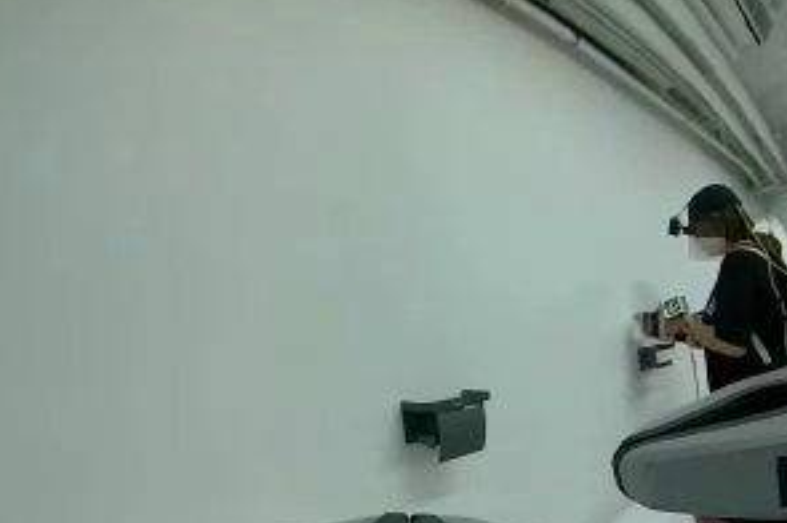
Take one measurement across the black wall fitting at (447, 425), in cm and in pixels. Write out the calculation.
Physical size ~ 17.8 cm
Endpoints: (401, 425), (484, 425)
Apparent size = 484 - 401 = 83 px
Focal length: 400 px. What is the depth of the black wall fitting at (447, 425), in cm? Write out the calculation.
Distance from the camera = focal length * physical size / apparent size = 400 * 17.8 / 83 = 85.8 cm
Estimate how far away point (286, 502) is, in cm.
70.8
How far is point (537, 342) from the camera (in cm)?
112.6
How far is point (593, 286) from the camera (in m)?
1.332
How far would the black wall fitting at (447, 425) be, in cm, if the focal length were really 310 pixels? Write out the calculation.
Distance from the camera = focal length * physical size / apparent size = 310 * 17.8 / 83 = 66.5 cm
